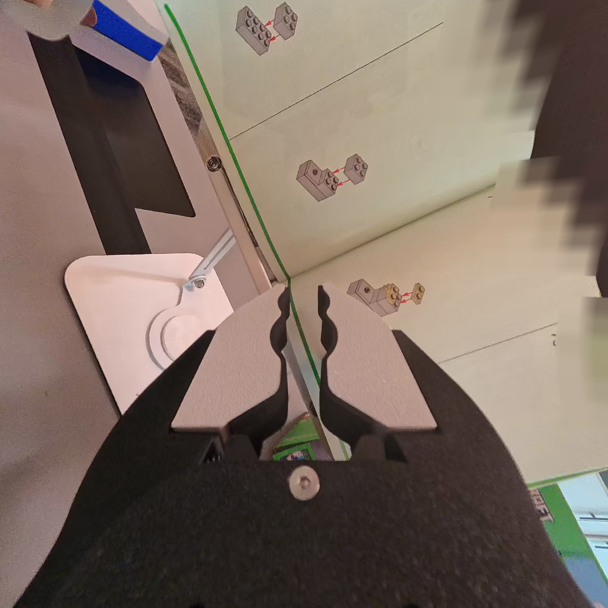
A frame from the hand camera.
**Is the camera more than 11 cm away from the spot at x=356, y=379?
A. No B. Yes**
A

**At what distance from the camera does the spot at x=10, y=226 appear?
A. 71.3 cm B. 48.2 cm C. 32.7 cm D. 22.1 cm**
D

**Okay, the spot at x=53, y=437 versus the spot at x=316, y=86: which one's closer to the camera?
A. the spot at x=53, y=437 B. the spot at x=316, y=86**
B

**Pick the nearer of the spot at x=245, y=345 and the spot at x=306, y=401.
A. the spot at x=245, y=345 B. the spot at x=306, y=401**
A

**Estimate how far from the lens the spot at x=409, y=237 is.
A. 10.2 cm B. 17.0 cm C. 28.2 cm**
B

**What distance is there between the spot at x=306, y=401 and the spot at x=316, y=86?
A. 20.1 cm B. 41.3 cm**
A

